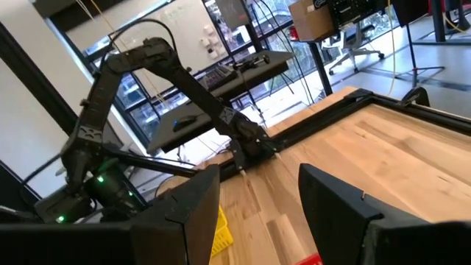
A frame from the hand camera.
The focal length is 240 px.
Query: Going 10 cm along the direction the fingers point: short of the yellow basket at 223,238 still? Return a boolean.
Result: true
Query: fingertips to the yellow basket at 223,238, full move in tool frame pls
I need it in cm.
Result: Move 4.3 cm left, 29.4 cm down and 25.9 cm forward.
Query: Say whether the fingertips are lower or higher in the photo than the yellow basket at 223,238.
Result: In the photo, the fingertips appear higher than the yellow basket at 223,238.
